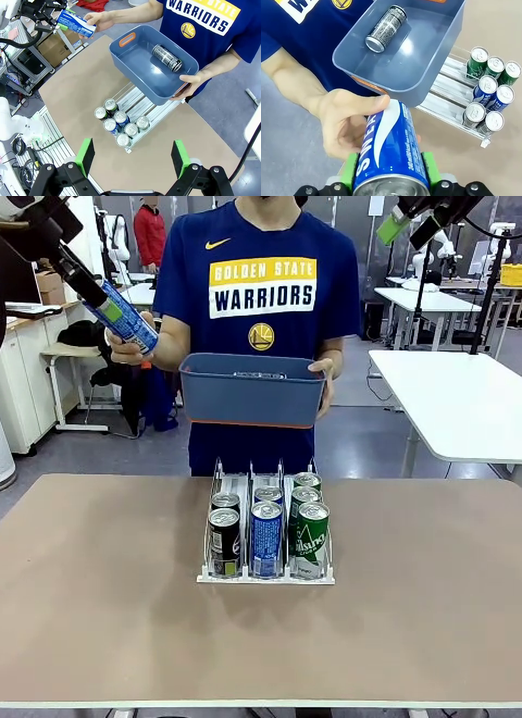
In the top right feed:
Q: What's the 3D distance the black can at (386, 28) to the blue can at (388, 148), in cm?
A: ~35.7 centimetres
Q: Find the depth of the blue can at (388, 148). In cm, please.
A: ~12.5 centimetres
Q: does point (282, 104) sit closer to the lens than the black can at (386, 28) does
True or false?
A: False
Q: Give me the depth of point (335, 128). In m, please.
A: ~0.231 metres
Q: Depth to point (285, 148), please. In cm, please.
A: ~169.1 centimetres
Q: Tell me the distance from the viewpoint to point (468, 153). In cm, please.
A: ~54.6 centimetres
